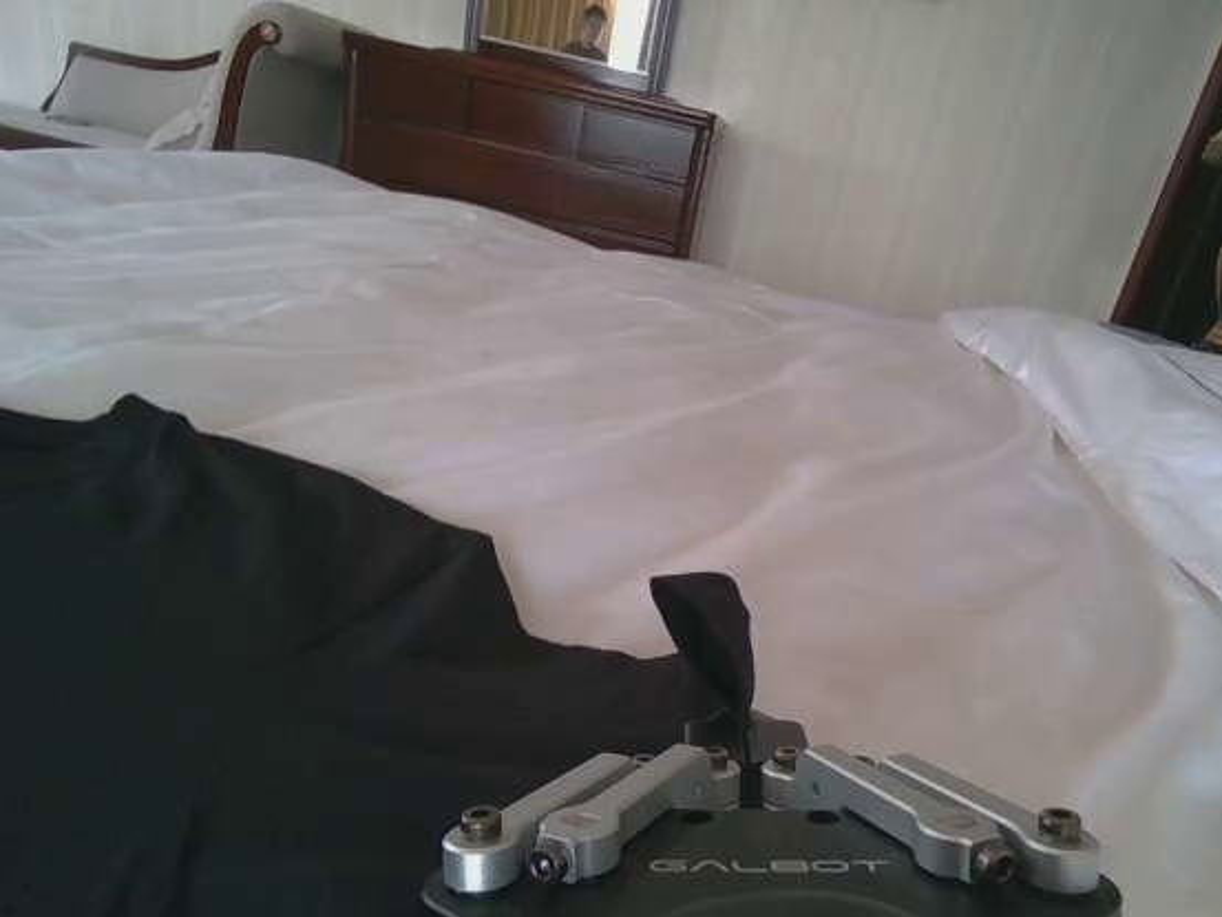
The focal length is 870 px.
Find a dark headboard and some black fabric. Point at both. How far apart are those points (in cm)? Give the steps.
Dark headboard: at (602, 164), depth ≈ 271.0 cm
Black fabric: at (272, 668), depth ≈ 26.6 cm
Gap across the image ≈ 121.9 cm
Depth gap = 271.0 − 26.6 = 244.4 cm
Total distance = √(gap across the image² + depth gap²) = √(121.9² + 244.4²) = 273.1 cm
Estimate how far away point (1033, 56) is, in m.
2.914
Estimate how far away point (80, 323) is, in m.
0.496
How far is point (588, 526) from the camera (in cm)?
41.3
